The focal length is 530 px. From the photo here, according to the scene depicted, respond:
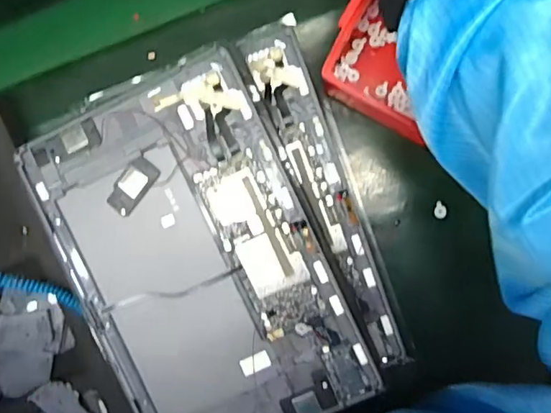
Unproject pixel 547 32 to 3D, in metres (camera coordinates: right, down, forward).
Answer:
(0.129, -0.082, 0.262)

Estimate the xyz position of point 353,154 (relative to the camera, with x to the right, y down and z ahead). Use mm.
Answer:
(64, -42, 438)

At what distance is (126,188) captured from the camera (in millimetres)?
361

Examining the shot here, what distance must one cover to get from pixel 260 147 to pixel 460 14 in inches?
5.61

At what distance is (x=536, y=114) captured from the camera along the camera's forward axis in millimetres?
262

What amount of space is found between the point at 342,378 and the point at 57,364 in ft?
0.782

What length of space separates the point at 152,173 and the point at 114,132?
1.56 inches

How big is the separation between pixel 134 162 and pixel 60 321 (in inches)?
6.42

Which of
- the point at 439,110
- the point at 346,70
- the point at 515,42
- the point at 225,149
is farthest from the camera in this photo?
the point at 346,70

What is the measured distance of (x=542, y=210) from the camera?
0.264 metres

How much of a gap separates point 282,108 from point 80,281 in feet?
0.622

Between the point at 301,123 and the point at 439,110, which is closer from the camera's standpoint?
the point at 439,110

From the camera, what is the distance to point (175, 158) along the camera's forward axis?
1.180 ft

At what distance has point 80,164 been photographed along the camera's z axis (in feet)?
1.198

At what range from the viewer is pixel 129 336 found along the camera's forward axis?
0.365 m

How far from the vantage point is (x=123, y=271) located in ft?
1.195

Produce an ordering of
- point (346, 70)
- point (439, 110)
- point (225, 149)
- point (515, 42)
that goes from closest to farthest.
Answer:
1. point (515, 42)
2. point (439, 110)
3. point (225, 149)
4. point (346, 70)

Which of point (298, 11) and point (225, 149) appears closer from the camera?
point (225, 149)

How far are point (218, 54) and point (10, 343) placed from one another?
0.280 metres

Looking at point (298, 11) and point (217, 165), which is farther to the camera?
point (298, 11)

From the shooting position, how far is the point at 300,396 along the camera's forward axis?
35.7 cm

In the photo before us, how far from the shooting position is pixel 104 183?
36.3cm

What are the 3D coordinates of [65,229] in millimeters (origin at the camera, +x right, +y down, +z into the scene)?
(-149, 17, 364)
